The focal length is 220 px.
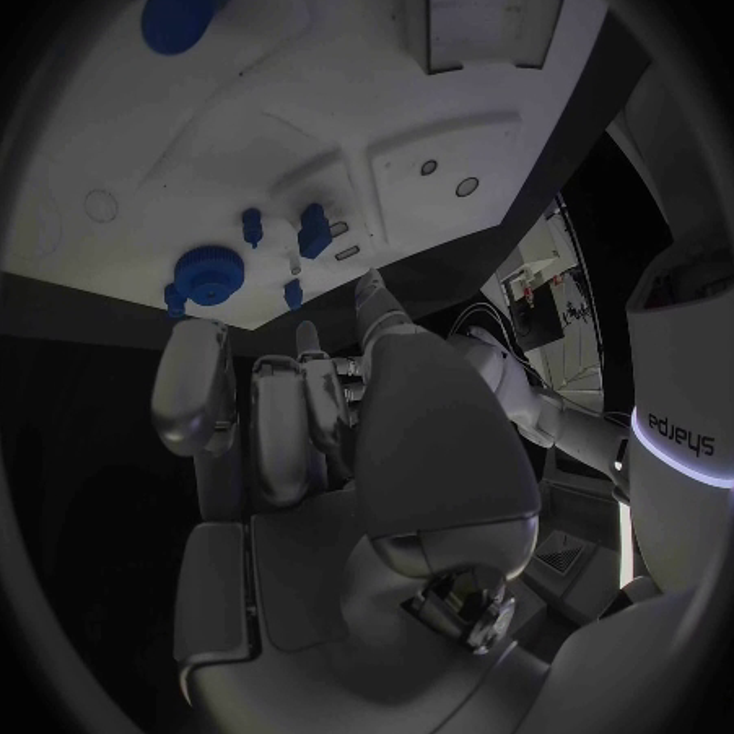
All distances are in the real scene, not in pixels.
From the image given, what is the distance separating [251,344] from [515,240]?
0.50m

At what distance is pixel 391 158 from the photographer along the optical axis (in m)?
0.12

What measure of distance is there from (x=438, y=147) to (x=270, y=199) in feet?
0.38

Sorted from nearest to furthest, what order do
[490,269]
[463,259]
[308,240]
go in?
[308,240], [463,259], [490,269]

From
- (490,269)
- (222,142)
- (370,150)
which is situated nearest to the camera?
(222,142)

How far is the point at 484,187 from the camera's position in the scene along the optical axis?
0.513 feet

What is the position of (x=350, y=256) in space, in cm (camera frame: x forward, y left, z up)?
(21.0, 1.6, 9.0)

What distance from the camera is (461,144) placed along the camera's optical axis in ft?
0.36

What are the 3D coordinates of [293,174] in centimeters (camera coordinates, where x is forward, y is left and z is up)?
(11.0, 4.5, 9.5)

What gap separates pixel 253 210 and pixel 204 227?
37 millimetres

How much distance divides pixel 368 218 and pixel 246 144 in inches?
4.33

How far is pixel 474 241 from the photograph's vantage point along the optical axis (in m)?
0.27

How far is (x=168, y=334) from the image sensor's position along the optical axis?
0.21m

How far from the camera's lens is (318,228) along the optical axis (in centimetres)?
13.2

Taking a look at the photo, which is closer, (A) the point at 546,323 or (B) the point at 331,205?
(B) the point at 331,205

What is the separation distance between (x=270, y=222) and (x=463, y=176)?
15.3cm

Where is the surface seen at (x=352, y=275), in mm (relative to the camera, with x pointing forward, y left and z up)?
(267, 18, 93)

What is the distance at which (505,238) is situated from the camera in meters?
0.28

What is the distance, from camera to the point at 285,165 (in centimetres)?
10.2

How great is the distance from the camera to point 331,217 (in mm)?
150

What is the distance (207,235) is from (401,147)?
14.2 cm

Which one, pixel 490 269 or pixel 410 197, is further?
pixel 490 269

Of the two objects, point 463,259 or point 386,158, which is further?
point 463,259
